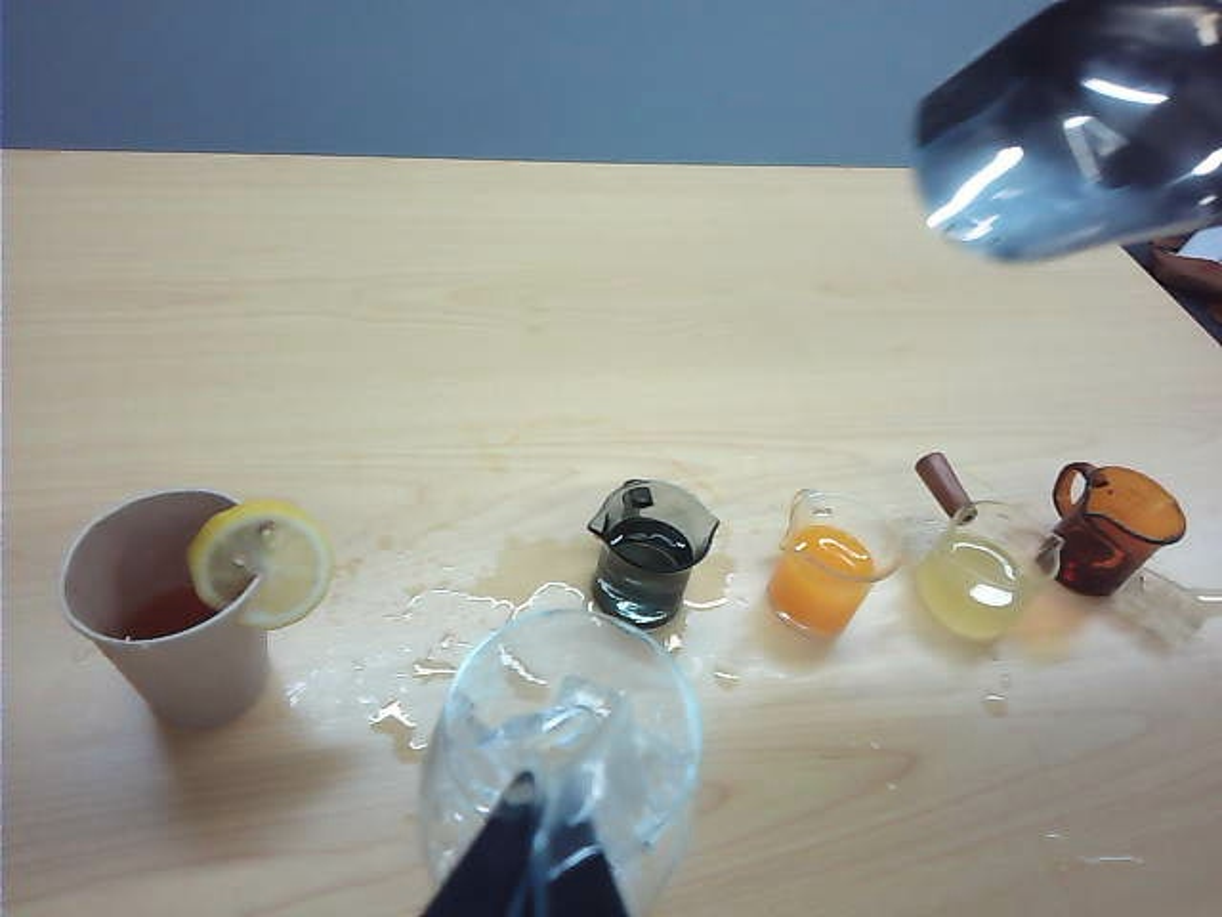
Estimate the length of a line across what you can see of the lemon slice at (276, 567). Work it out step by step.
Physical span ≈ 5.3 cm
Edges: (200, 528), (324, 593)
Span in pixels = √((324 − 200)² + (593 − 528)²) = 140 px
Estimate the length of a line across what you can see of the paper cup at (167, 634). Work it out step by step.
Physical span ≈ 10.6 cm
Edges: (136, 497), (189, 727)
Span in pixels = √((189 − 136)² + (727 − 497)²) = 236 px
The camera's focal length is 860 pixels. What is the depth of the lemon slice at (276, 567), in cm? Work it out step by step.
Depth = focal length × physical span / span in pixels = 860 × 5.3 / 140 = 32.6 cm
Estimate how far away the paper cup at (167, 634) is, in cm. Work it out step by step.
Depth = focal length × physical span / span in pixels = 860 × 10.6 / 236 = 38.6 cm
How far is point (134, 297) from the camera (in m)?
0.575
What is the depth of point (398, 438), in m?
0.530
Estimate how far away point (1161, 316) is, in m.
0.776
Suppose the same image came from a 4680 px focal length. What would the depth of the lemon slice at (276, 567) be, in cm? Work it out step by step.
Depth = focal length × physical span / span in pixels = 4680 × 5.3 / 140 = 177.2 cm
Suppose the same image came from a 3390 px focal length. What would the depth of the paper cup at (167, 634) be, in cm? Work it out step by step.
Depth = focal length × physical span / span in pixels = 3390 × 10.6 / 236 = 152.3 cm
